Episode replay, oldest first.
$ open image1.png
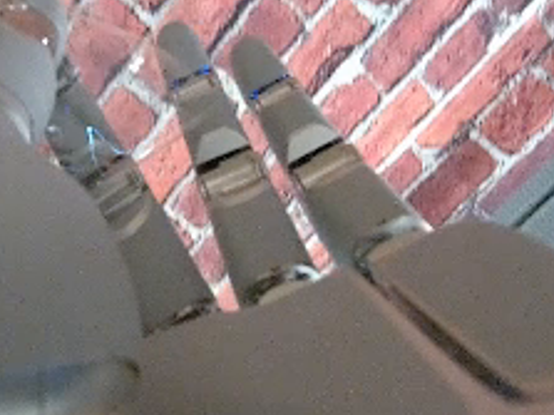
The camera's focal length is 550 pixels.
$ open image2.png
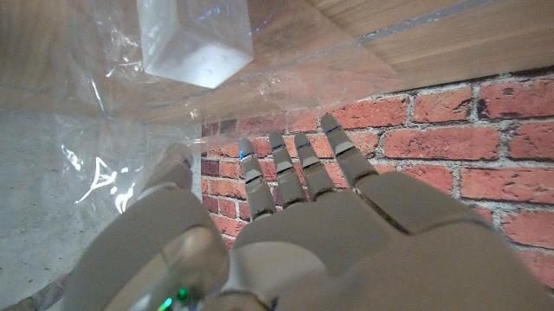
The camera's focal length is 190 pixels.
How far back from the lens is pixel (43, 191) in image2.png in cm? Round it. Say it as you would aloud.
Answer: fifty-two centimetres
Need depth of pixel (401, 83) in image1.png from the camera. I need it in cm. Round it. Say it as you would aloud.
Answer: sixty-seven centimetres
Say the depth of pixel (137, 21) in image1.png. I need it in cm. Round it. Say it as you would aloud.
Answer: fifty centimetres
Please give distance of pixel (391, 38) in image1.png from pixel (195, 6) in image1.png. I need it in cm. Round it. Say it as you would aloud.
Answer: twenty-two centimetres
